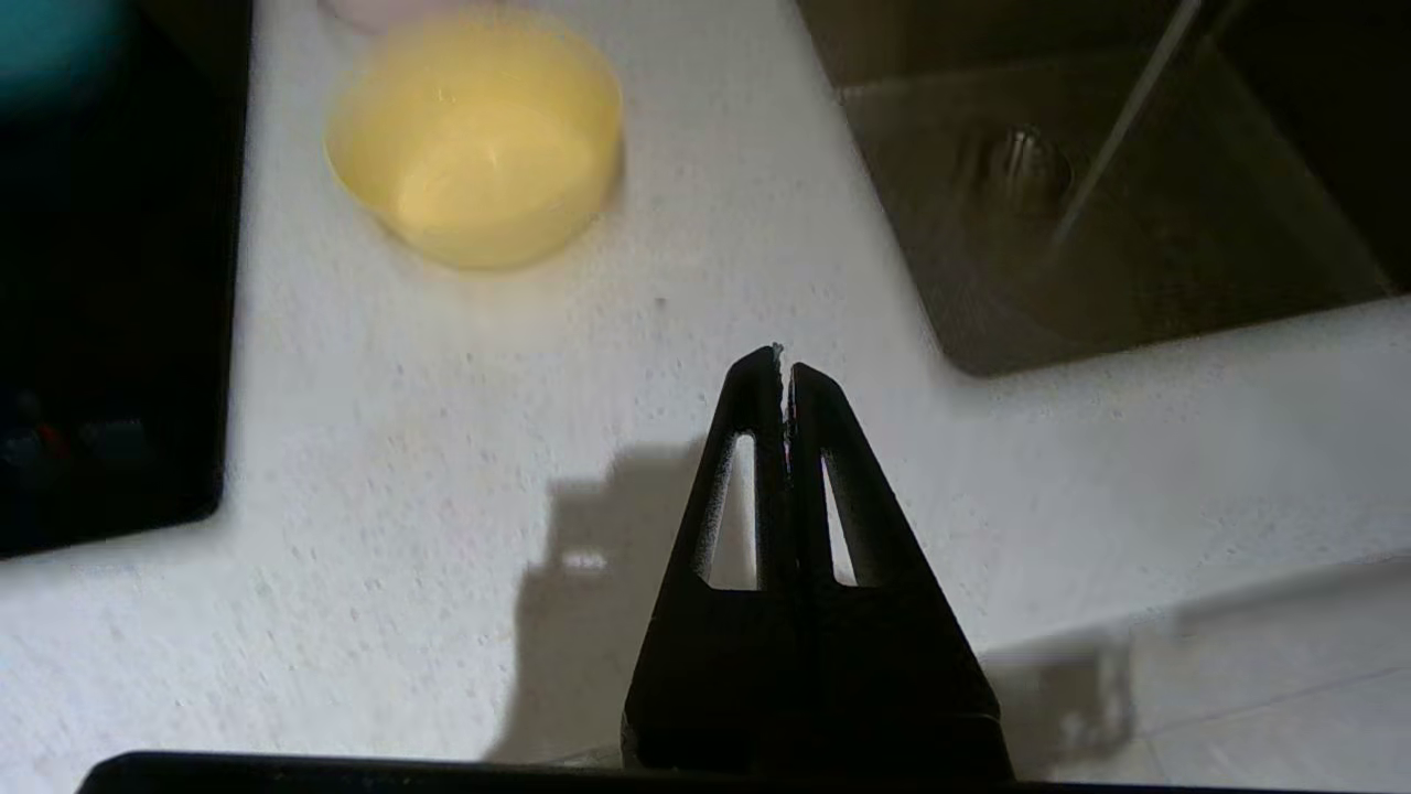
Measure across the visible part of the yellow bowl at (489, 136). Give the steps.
True size ≈ 13.3 cm
Endpoints: (377, 51), (593, 215)
Size in the image = √((593 - 377)² + (215 - 51)²) = 271 px
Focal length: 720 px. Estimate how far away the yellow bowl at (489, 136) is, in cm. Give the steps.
Depth = focal length × true size / size in the image = 720 × 13.3 / 271 = 35.3 cm
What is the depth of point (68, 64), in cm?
37.6
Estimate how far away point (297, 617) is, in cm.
25.6
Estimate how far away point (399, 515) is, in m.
0.274
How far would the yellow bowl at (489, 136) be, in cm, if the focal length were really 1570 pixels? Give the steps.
Depth = focal length × true size / size in the image = 1570 × 13.3 / 271 = 77.1 cm
